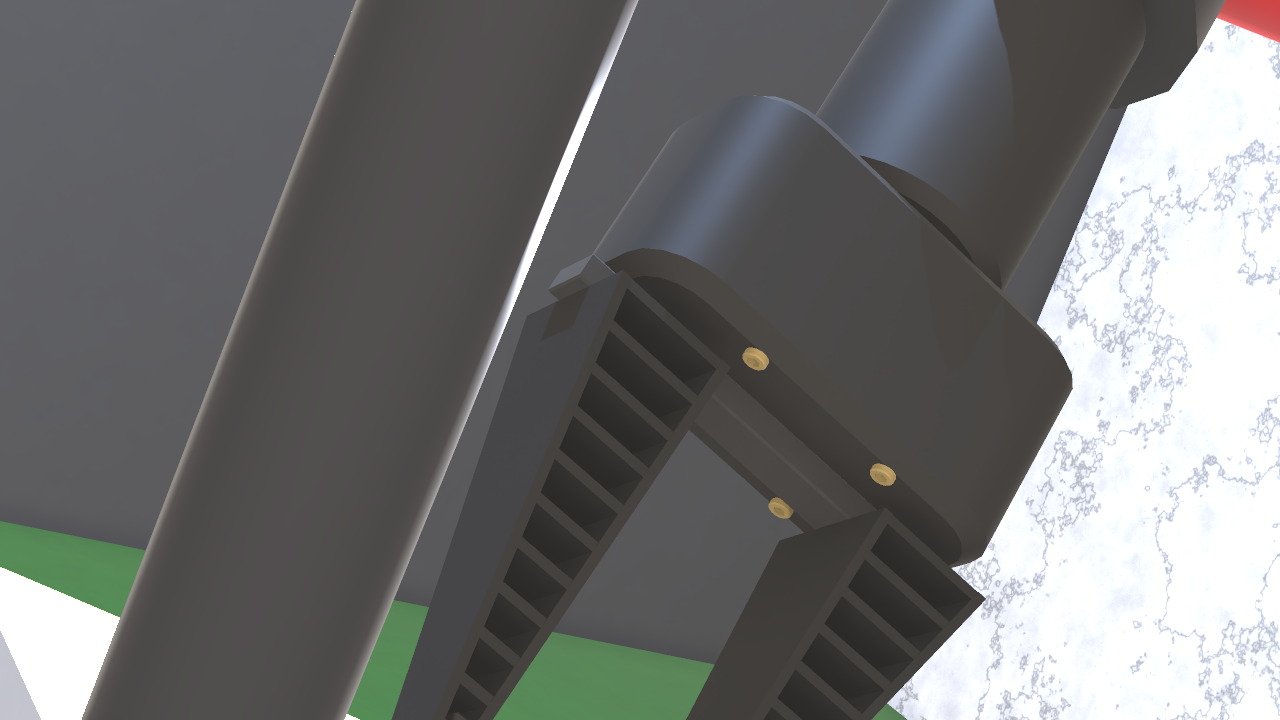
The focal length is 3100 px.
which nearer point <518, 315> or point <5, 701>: Point <5, 701>.
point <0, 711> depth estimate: 1199 millimeters.
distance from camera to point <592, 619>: 4397 millimeters.
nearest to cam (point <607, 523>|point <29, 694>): Point <607, 523>.
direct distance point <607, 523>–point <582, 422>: 19 millimeters.
